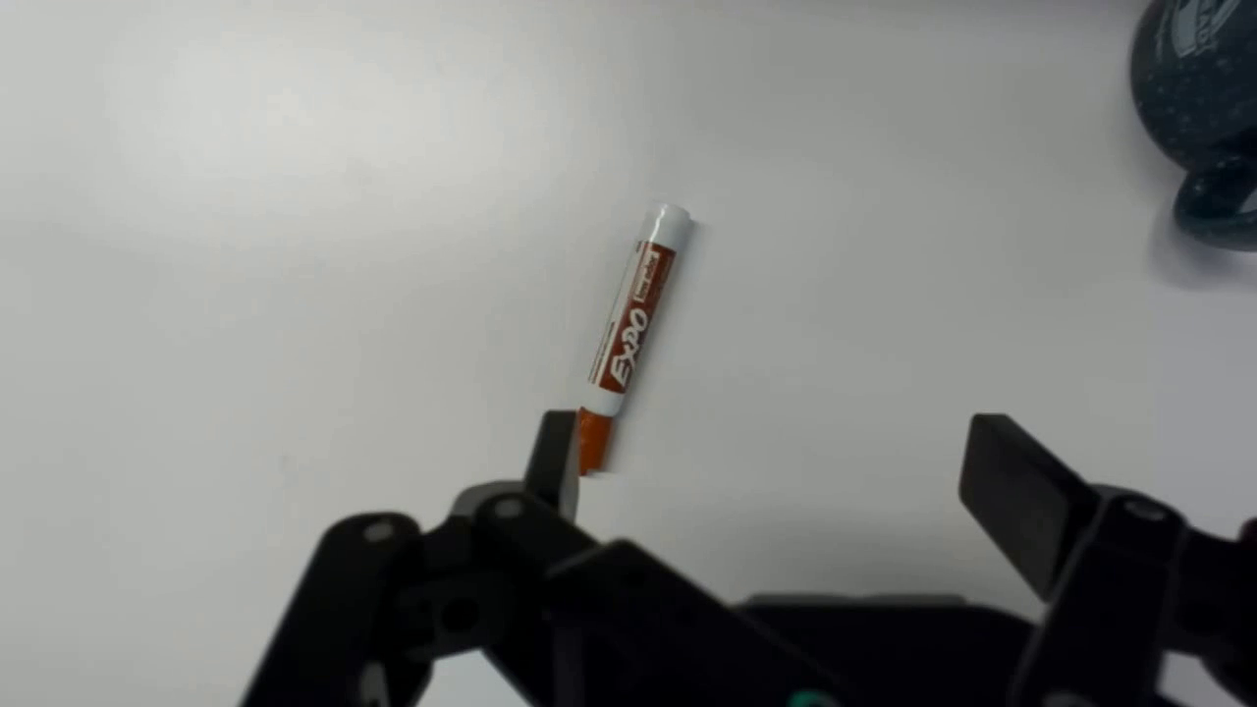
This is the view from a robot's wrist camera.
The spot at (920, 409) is 0 centimeters above the table.
